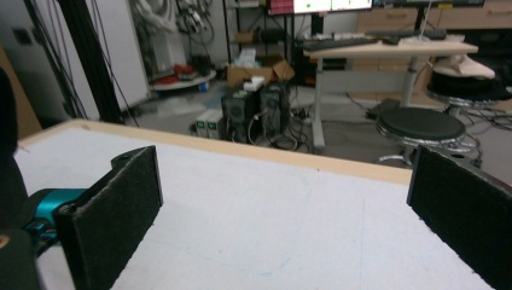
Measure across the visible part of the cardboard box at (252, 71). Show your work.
Real span ~ 67.8 cm
Edge pixels: (227, 75), (289, 66)
Span in pixels = sqrt((289 - 227)**2 + (75 - 66)**2) = 63 px
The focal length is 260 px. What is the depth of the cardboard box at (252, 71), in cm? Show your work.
Depth = focal length * real span / span in pixels = 260 * 67.8 / 63 = 279.8 cm
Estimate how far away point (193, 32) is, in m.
2.926
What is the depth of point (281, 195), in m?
0.374
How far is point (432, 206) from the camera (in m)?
0.083
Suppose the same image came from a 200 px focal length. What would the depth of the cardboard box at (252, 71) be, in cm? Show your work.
Depth = focal length * real span / span in pixels = 200 * 67.8 / 63 = 215.2 cm
